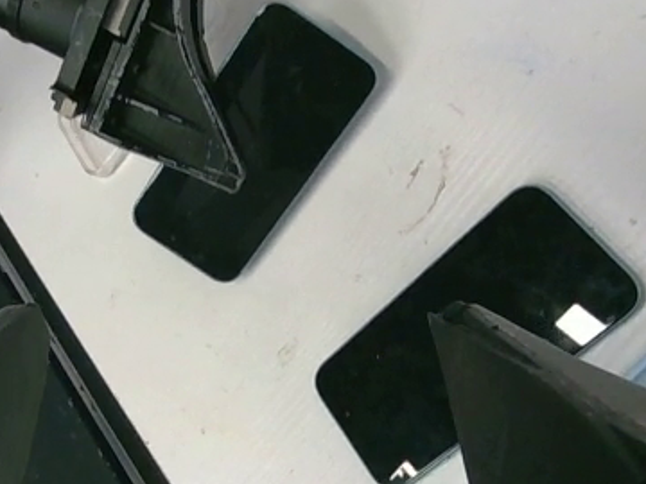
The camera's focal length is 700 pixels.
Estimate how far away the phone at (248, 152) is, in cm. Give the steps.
Real size ~ 15.4 cm
Edges: (179, 256), (326, 35)
Size in pixels = sqrt((326 - 179)**2 + (256 - 35)**2) = 265 px
Distance = focal length * real size / size in pixels = 700 * 15.4 / 265 = 40.7 cm
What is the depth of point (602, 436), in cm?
8.4
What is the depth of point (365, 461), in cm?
33.1
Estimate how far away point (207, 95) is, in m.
0.34
